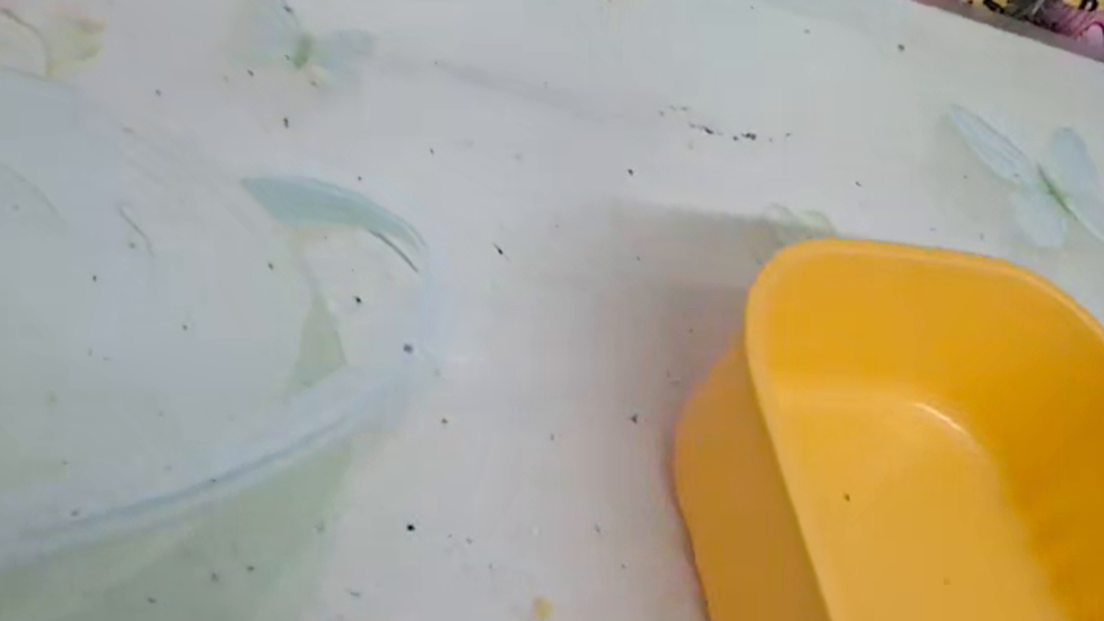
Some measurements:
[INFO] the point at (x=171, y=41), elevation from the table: 0.0 in
